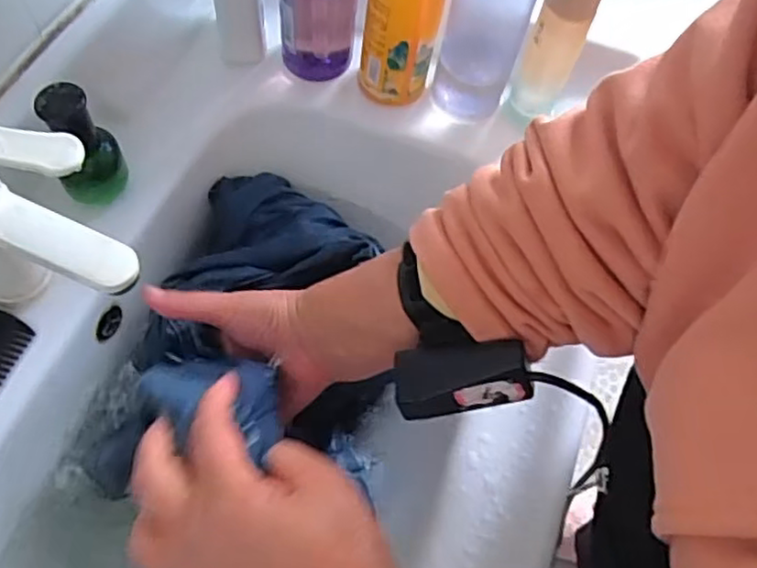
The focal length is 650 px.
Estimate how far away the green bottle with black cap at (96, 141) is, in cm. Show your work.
Edges: (58, 82), (104, 205)
Real span ≈ 9.8 cm
Span in pixels = √((104 - 58)² + (205 - 82)²) = 131 px
Depth = focal length × real span / span in pixels = 650 × 9.8 / 131 = 48.6 cm
